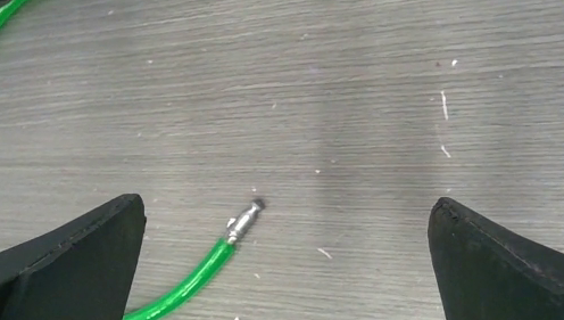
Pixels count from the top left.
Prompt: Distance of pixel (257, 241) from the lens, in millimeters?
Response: 323 mm

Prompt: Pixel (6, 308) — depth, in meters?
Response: 0.081 m

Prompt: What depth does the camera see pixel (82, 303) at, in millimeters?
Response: 110 mm

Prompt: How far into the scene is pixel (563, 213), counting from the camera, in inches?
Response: 10.2 in

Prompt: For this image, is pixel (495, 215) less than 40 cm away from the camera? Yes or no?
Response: yes

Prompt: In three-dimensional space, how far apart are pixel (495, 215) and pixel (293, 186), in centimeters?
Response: 12.0 cm

